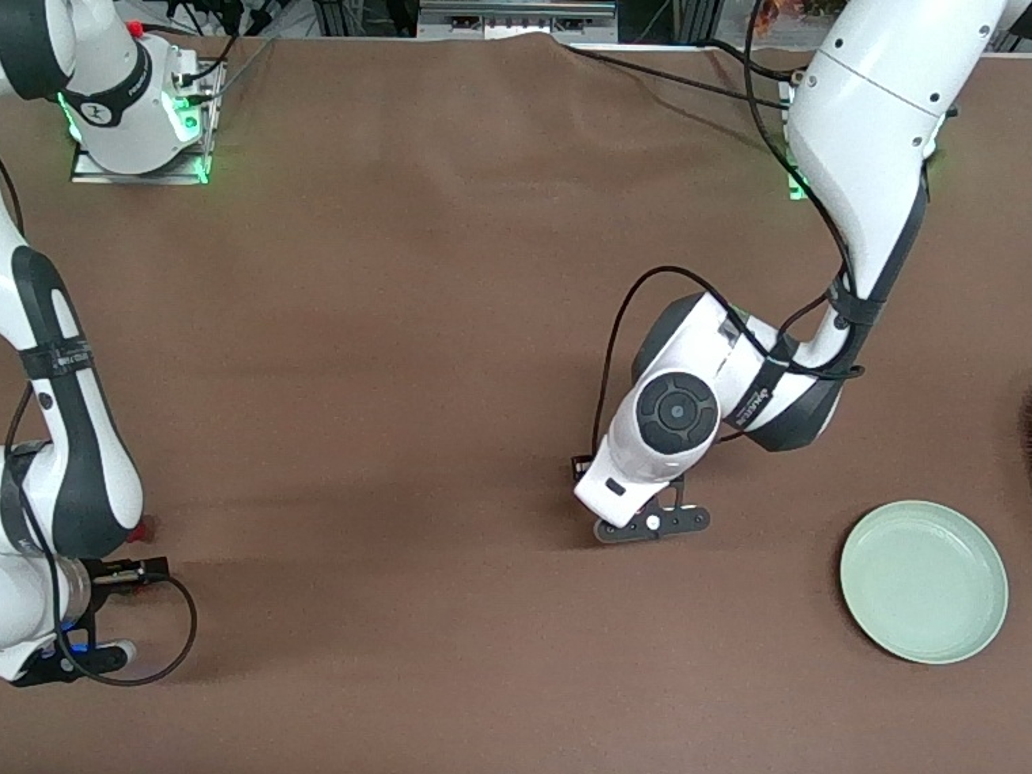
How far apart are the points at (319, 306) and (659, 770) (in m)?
0.730
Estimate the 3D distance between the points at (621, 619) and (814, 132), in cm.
57.9
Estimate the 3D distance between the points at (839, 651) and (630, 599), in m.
0.252
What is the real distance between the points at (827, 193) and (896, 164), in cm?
5.3
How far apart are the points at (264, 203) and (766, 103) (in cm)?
74.0
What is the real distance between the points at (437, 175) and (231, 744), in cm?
79.8
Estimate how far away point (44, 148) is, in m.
1.266
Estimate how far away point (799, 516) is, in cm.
109.7
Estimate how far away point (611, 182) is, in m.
1.251
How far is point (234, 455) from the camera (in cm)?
112.2
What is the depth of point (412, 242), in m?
1.219
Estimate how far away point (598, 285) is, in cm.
119.9
